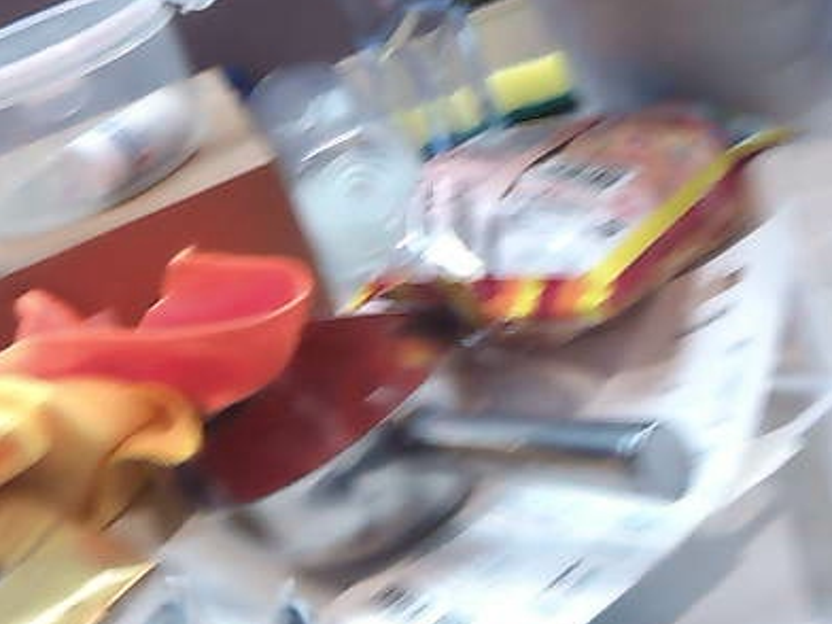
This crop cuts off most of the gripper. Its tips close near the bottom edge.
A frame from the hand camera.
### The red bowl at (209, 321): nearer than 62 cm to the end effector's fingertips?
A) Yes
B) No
A)

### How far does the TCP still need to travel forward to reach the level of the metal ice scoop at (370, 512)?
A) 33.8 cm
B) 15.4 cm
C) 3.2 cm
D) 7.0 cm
B)

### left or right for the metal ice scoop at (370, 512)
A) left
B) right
B)

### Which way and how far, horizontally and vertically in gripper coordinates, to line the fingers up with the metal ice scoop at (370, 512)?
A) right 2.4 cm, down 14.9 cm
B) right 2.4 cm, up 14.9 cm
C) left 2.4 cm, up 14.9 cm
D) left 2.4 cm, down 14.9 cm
A)

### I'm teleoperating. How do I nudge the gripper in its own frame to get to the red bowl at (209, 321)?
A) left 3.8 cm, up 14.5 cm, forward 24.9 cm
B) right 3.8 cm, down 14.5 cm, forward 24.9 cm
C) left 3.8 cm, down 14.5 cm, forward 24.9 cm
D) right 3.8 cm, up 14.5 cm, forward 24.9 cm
C)

